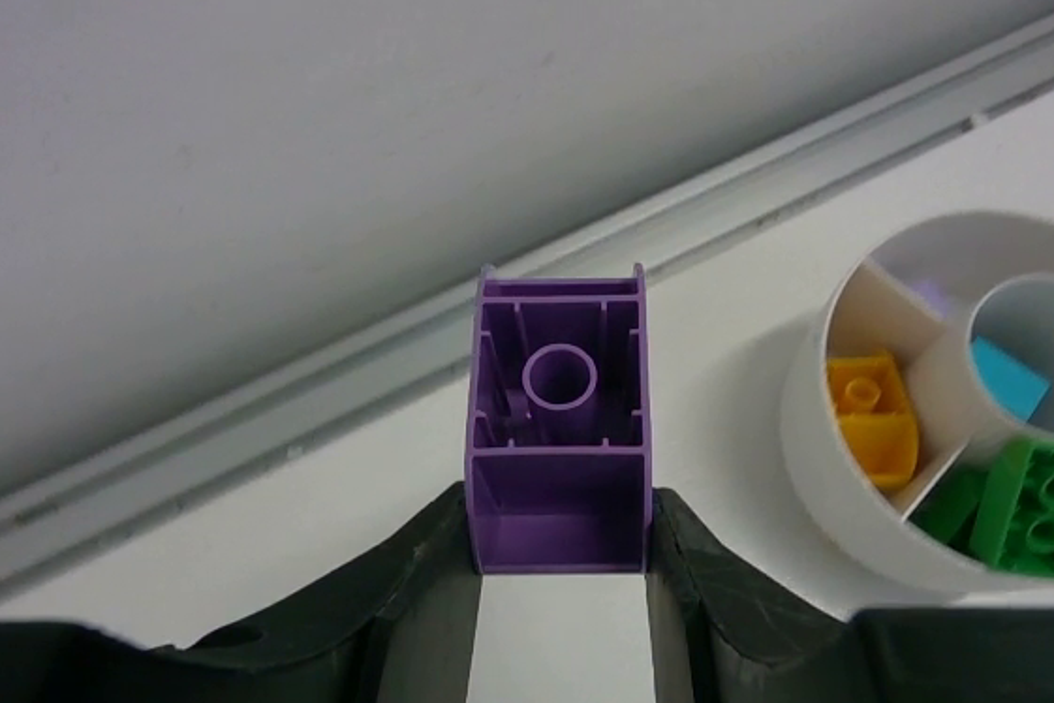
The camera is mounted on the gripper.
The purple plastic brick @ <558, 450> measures 3.2 centimeters across.
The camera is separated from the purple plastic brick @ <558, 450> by 12.4 centimeters.
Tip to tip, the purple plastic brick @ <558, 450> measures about 5.5 centimeters.
